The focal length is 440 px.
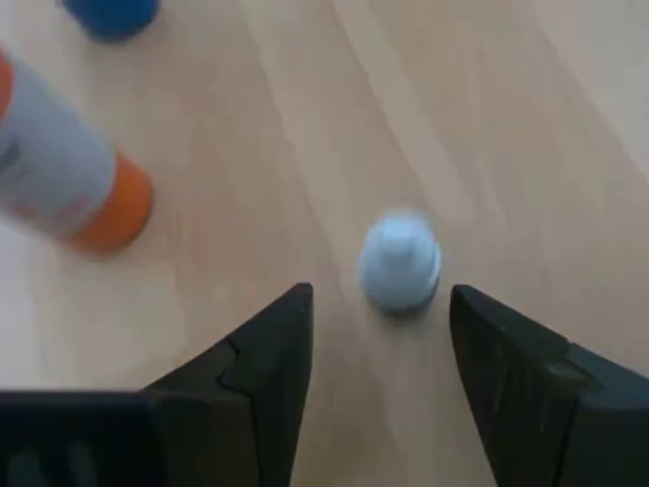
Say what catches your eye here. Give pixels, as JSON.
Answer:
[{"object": "tiny white-capped bottle", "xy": [398, 264]}]

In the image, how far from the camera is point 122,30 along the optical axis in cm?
17.5

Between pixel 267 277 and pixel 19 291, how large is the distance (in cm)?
8.6

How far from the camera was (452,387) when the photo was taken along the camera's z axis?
114 millimetres

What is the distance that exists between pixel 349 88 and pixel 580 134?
76mm

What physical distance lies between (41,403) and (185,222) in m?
0.11

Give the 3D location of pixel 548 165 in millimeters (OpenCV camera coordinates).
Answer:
(67, -23, 129)

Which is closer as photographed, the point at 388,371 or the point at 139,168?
the point at 388,371

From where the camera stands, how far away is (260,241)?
0.455ft

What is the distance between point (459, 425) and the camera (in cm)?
11.0

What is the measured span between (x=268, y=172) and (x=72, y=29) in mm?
120

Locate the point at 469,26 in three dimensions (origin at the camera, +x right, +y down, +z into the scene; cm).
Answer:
(5.1, -7.6, 15.1)

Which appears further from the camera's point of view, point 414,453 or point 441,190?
point 441,190

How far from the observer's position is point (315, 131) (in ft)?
0.49

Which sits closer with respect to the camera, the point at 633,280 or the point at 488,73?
the point at 633,280

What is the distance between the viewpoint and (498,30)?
0.15 meters

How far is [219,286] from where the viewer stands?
136 mm

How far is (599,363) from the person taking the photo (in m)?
0.07
